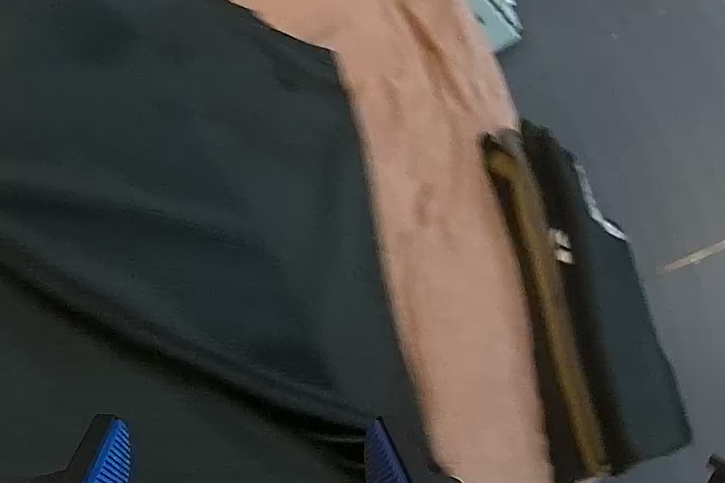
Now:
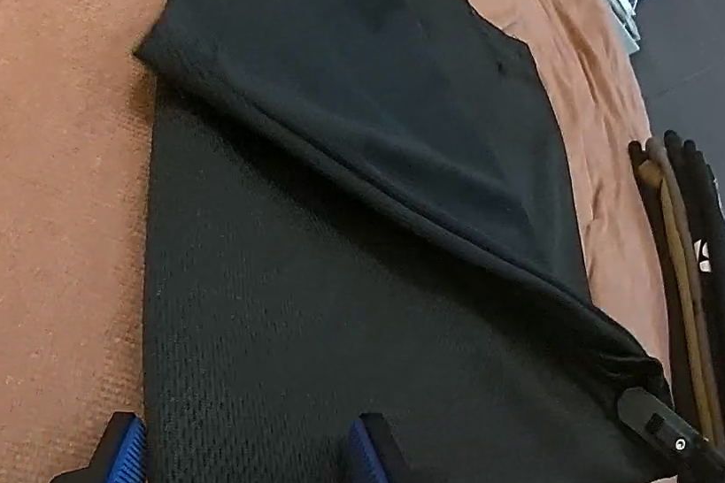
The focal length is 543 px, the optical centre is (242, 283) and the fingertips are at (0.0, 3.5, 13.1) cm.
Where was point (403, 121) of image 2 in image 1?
[110, 166]
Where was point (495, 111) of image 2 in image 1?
[268, 130]
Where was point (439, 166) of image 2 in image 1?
[132, 210]
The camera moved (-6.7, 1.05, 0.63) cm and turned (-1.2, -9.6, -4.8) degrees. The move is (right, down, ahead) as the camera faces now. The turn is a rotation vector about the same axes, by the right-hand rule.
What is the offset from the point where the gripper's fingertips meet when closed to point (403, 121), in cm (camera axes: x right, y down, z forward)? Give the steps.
Same point in image 1: (110, 166)
Lens distortion: small
Corrected for the turn = (110, 166) rotated by (1.2, 9.6, 4.8) degrees = (213, 150)
Shift in x = 213 - 403 = -190 px
Pixels from centre = 213 - 242 = -29 px
Depth = (focal length * move right - pixels from centre * move ahead) / shift = (543 * (-6.7) - (-29) * 0.63) / (-190) = (-3638.1 - (-18.27)) / (-190) = -3619.83 / (-190) = 19.1 cm
Right of the camera ≈ 6.0 cm
Down from the camera ≈ -6.1 cm
Offset = (right, down, depth) - fingertips = (6.0, -6.1, 19.1) - (0.0, 3.5, 13.1) = (6.0, -9.6, 6.0) cm
Between the fingers? no
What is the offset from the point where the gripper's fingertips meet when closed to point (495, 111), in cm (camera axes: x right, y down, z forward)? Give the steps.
Same point in image 1: (268, 130)
Lens distortion: too large to triangulate
Depth by eye ≈ 24.4 cm
Right of the camera ≈ 12.8 cm
Down from the camera ≈ -8.7 cm
Offset = (right, down, depth) - fingertips = (12.8, -8.7, 24.4) - (0.0, 3.5, 13.1) = (12.8, -12.2, 11.3) cm
Between the fingers? no
